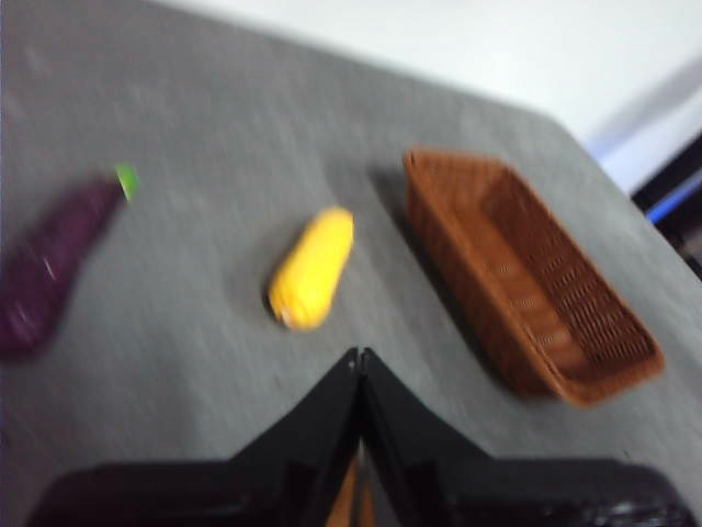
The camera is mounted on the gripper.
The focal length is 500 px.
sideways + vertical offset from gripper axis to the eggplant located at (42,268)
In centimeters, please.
Shift 18 cm left and 3 cm down.

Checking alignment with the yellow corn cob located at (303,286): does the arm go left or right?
The yellow corn cob located at (303,286)? left.

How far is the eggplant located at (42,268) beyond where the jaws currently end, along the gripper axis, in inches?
The eggplant located at (42,268) is 6 in ahead.

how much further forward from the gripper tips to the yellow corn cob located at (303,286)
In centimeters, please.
Estimated 22 cm.

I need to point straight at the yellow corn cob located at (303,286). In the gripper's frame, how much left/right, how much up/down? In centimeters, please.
It's 4 cm left and 7 cm down.

